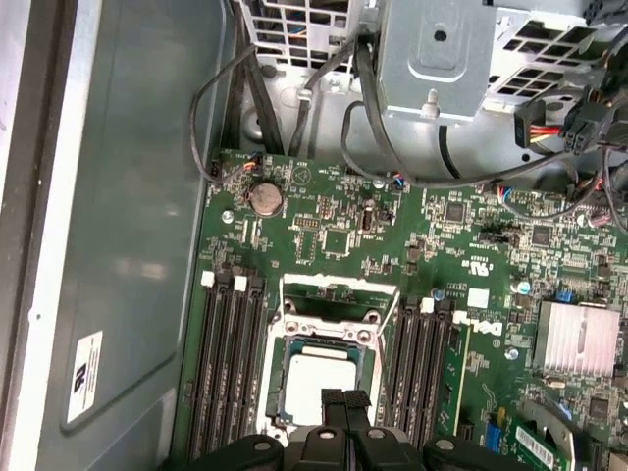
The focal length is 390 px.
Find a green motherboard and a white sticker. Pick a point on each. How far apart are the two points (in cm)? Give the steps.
Green motherboard: pixel (328, 244), depth ≈ 25.3 cm
White sticker: pixel (88, 347), depth ≈ 14.4 cm
Gap in the image plane ≈ 10.1 cm
Depth gap = 25.3 − 14.4 = 10.9 cm
Distance = √(gap in the image plane² + depth gap²) = √(10.1² + 10.9²) = 14.9 cm
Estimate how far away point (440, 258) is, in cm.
25.2
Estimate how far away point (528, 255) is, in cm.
25.1
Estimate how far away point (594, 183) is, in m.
0.242
